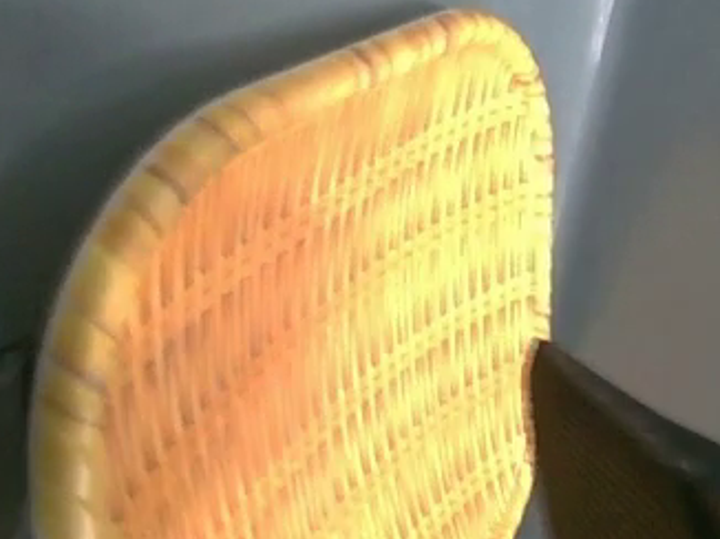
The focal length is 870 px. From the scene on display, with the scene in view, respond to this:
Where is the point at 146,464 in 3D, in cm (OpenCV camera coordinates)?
(-3.8, 3.5, 15.4)

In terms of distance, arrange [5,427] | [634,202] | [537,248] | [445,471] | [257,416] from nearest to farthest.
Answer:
[5,427] < [257,416] < [445,471] < [537,248] < [634,202]

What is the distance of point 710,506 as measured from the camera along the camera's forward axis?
8.1 centimetres

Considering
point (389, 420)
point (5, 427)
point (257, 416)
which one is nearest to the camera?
point (5, 427)

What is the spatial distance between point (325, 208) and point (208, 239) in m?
0.035

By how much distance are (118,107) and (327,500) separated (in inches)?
4.05

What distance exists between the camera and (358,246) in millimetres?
203

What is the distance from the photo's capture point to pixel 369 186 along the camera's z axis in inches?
7.96

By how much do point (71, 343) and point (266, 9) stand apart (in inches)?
4.28

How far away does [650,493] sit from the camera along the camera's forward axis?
0.308ft

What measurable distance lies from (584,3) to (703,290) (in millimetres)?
105

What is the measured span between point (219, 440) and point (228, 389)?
0.010 metres

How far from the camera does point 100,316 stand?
12.8 cm

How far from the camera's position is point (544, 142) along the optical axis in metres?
0.265

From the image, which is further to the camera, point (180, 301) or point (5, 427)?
point (180, 301)

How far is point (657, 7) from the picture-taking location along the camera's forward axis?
0.301m

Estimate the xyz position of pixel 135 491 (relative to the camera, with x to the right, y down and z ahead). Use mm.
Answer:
(-39, 39, 150)

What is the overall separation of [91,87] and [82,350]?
72 mm

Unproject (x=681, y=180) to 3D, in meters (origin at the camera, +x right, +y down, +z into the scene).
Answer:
(0.108, -0.030, 0.296)

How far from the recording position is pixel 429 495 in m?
0.250

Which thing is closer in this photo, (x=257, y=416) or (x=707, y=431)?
(x=257, y=416)

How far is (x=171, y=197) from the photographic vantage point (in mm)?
146

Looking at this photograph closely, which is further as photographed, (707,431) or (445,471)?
(707,431)
